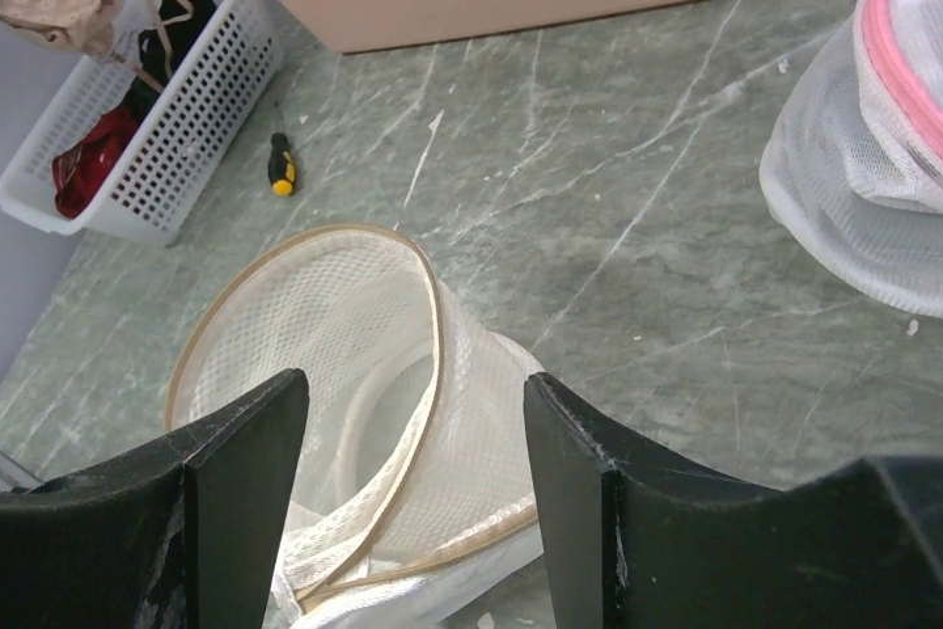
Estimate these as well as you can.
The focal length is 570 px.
- The laundry bag seen at column 409, row 530 within 170 mm of the fingers' ends?
- Yes.
